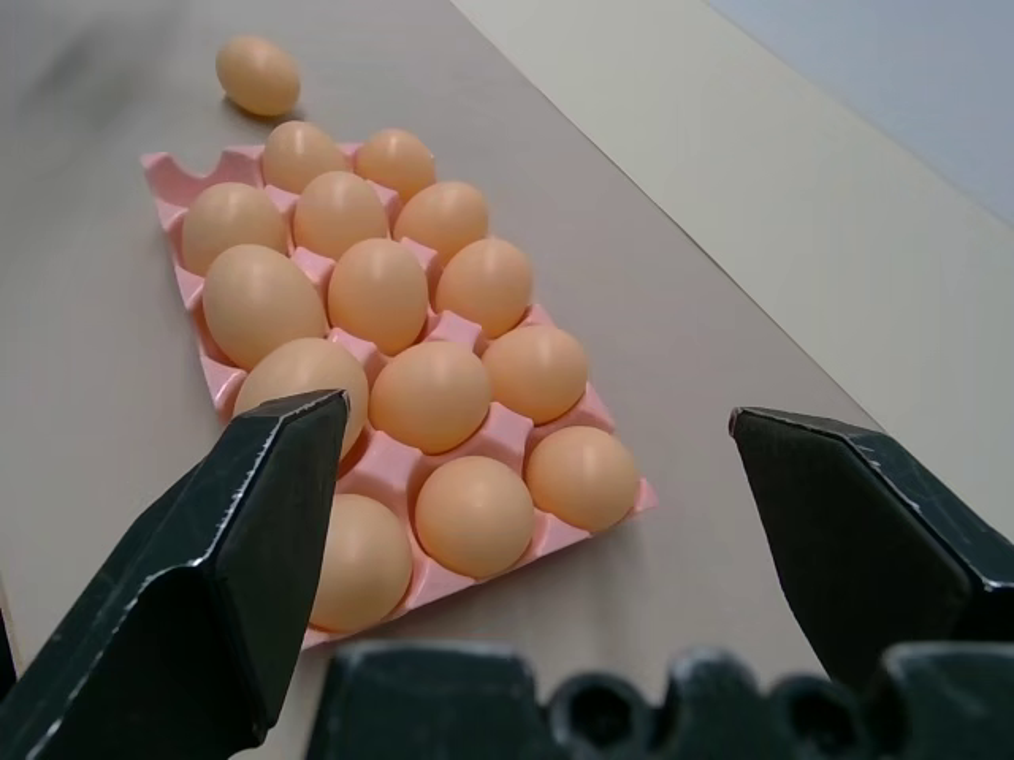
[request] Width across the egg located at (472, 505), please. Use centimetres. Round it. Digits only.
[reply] 4
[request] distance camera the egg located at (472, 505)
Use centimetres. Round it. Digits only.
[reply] 19
